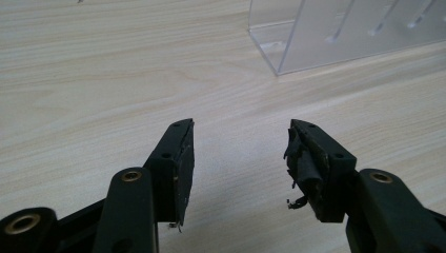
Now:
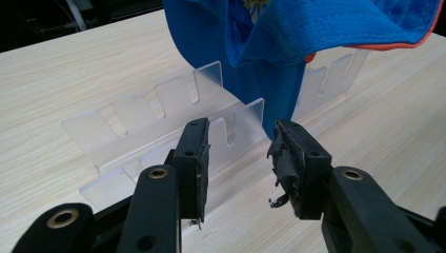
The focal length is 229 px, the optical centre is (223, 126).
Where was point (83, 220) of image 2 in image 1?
on the gripper
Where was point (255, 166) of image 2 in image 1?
[412, 65]
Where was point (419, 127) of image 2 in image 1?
out of view
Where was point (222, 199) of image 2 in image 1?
[380, 82]
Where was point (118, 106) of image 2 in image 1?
out of view
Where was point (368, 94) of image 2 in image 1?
out of view
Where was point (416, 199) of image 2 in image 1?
out of view
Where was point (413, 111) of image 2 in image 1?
out of view
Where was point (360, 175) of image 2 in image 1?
on the gripper
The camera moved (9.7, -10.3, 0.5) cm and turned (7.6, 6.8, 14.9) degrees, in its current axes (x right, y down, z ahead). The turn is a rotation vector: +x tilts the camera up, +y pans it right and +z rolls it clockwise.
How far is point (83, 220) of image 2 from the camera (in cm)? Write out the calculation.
Same point in image 1: it moves with the camera, so can't triangulate
Depth by eye ≈ 5.5 cm
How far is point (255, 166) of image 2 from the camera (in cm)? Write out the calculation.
Same point in image 1: (412, 65)
Lens distortion: small
Without the rotation = (412, 65) rotated by (-7.6, -6.8, -14.9) degrees = (350, 62)
Parallax in y = 62 − 166 = -104 px
Pixels from centre = 62 − 126 = -64 px
Depth = (focal length × move down − pixels from centre × move ahead) ÷ parallax = (229 × (-10.3) − (-64) × 0.5) ÷ (-104) = (-2358.7 − (-32)) ÷ (-104) = -2326.7 ÷ (-104) = 22.4 cm
